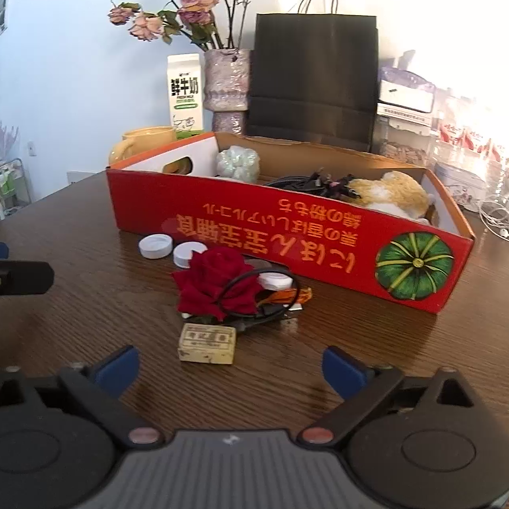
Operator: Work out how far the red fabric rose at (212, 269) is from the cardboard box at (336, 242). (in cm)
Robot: 9 cm.
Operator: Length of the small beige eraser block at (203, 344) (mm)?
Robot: 32 mm.
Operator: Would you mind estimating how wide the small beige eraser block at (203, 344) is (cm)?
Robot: 2 cm.
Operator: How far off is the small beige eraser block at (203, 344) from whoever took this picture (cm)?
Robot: 16 cm.
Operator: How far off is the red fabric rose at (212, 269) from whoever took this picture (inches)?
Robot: 7 in.
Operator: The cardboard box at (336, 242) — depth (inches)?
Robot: 8 in.
